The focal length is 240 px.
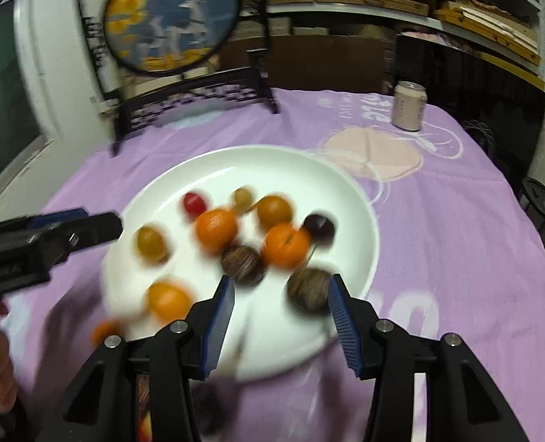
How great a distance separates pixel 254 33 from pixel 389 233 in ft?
3.99

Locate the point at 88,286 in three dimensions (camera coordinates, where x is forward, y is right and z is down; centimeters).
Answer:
(19.9, -20.4, 7.1)

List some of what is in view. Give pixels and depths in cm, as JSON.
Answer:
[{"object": "dark rough-shelled fruit", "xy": [309, 289], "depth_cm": 15.4}]

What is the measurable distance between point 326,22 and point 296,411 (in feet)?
4.31

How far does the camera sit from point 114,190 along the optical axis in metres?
0.32

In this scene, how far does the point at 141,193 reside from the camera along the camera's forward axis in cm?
25.0

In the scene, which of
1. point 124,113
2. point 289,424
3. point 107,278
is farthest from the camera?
point 124,113

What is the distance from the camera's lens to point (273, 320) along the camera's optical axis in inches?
6.67

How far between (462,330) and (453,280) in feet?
0.16

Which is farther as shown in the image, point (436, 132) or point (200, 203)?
point (436, 132)

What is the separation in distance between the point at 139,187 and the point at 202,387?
28.9 centimetres

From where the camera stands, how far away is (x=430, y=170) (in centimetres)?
28.0

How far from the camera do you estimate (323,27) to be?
2.788 feet

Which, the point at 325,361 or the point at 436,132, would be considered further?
the point at 436,132

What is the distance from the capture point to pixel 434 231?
0.21 meters

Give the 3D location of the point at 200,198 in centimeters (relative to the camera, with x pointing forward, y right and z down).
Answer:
(23.7, -7.5, -2.3)

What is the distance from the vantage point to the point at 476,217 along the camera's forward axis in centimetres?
21.1

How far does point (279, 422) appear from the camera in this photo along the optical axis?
0.12 m
